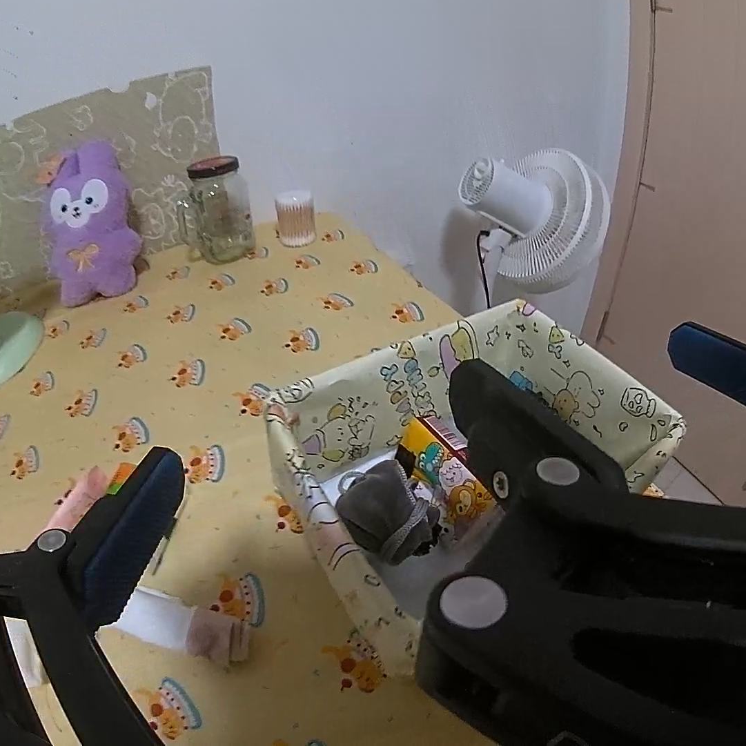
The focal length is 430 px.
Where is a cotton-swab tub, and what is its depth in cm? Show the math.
Pixel: (296, 219)
Edge pixels: (293, 191), (298, 247)
Size in the image = sqrt((298 - 293)**2 + (247 - 191)**2) = 56 px
Real size ~ 8.2 cm
Depth = focal length * real size / size in the image = 430 * 8.2 / 56 = 63.0 cm
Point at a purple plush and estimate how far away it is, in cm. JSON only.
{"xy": [91, 226], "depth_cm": 47.0}
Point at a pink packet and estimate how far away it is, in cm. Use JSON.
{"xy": [81, 498], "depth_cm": 23.2}
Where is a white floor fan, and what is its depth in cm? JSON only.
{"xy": [543, 222], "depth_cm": 69.6}
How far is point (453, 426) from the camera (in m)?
0.302
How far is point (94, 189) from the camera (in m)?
0.470
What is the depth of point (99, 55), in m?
0.427
